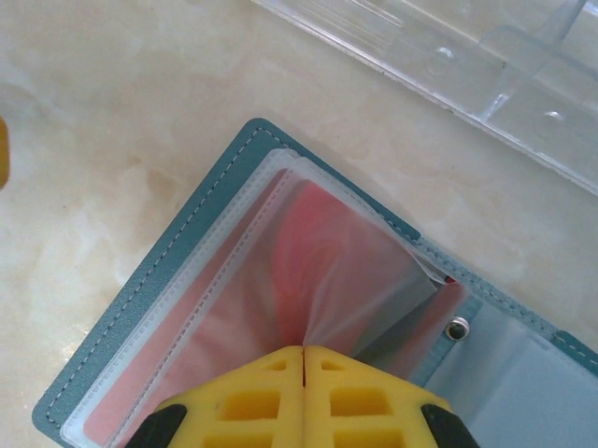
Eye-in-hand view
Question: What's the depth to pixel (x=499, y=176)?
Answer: Its depth is about 11 centimetres.

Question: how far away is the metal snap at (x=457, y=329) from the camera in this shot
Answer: The depth is 10 centimetres.

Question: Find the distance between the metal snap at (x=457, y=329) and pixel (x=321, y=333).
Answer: They're about 4 centimetres apart.

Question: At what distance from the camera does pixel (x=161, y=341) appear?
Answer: Somewhere near 10 centimetres.

